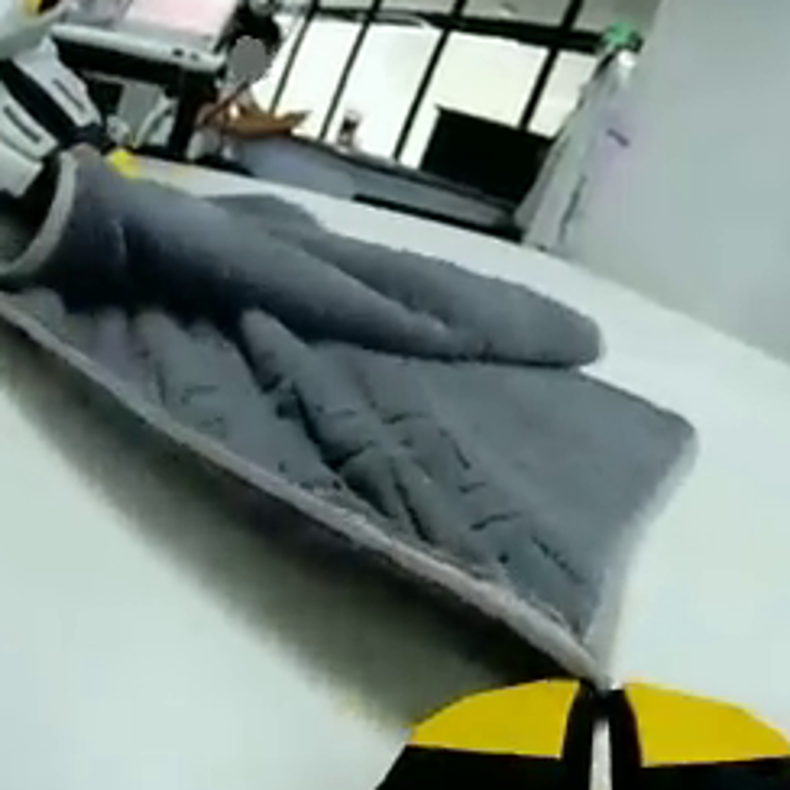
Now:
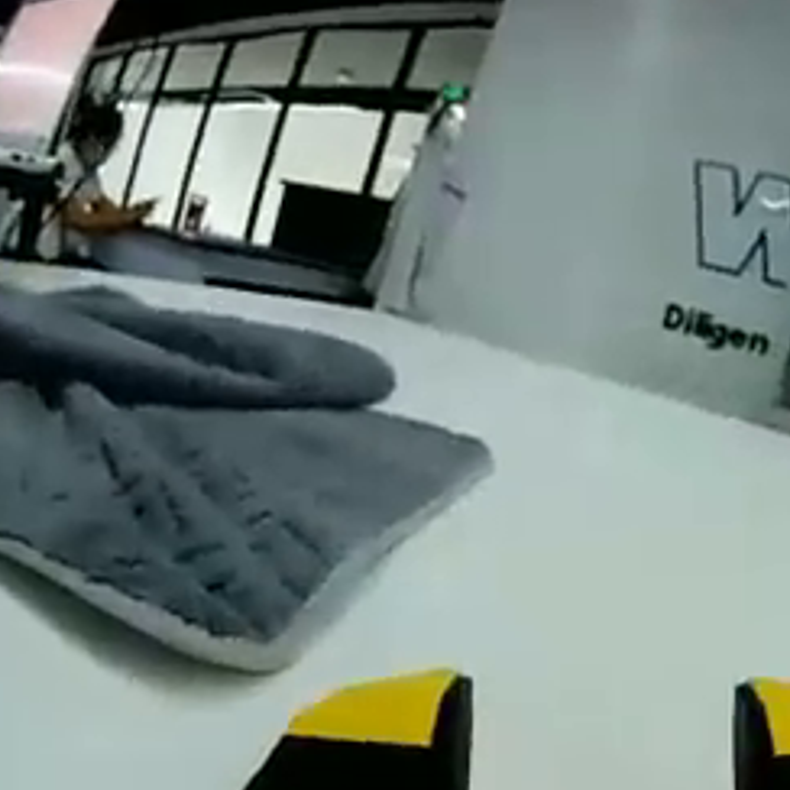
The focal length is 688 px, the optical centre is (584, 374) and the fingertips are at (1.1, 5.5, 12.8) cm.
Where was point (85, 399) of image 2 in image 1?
[268, 331]
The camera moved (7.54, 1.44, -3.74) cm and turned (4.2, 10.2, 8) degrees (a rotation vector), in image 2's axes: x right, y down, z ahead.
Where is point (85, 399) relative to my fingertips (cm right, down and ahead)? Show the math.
Match in image 1: (268, 331)
Lens distortion: too large to triangulate
Estimated depth ≈ 24.4 cm
Right of the camera ≈ -21.9 cm
Down from the camera ≈ 1.1 cm
From the fingertips = (right, down, depth) - fingertips = (-21.9, 1.1, 24.4) - (1.1, 5.5, 12.8) = (-23.0, -4.4, 11.6) cm
Would closing now pinch that exact spot? no
